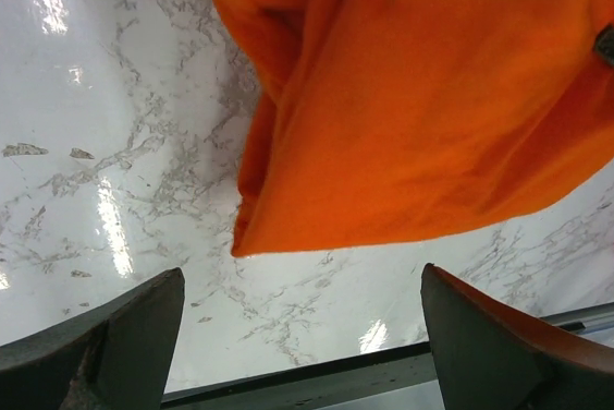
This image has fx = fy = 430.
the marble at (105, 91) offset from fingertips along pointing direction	2.5 inches
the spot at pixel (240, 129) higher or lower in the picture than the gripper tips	higher
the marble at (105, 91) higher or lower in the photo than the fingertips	higher
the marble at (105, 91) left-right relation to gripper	left
